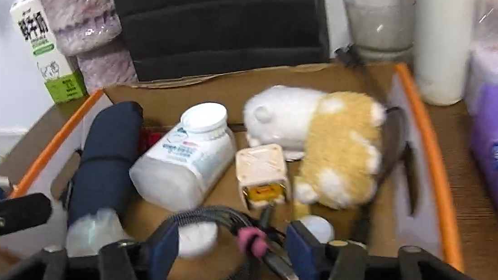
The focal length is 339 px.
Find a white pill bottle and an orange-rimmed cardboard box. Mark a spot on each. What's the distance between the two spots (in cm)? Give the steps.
White pill bottle: pixel (187, 159), depth ≈ 27.9 cm
Orange-rimmed cardboard box: pixel (433, 149), depth ≈ 18.8 cm
Difference across the image ≈ 16.5 cm
Depth difference = 27.9 - 18.8 = 9.1 cm
Straight-line distance = sqrt(difference across the image^2 + depth difference^2) = sqrt(16.5^2 + 9.1^2) = 18.8 cm
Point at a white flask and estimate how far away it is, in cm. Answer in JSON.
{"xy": [443, 12], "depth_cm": 26.2}
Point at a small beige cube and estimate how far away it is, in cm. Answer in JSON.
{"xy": [262, 173], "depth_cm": 26.4}
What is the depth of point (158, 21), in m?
0.39
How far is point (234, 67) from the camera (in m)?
0.40
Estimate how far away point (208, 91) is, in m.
0.35
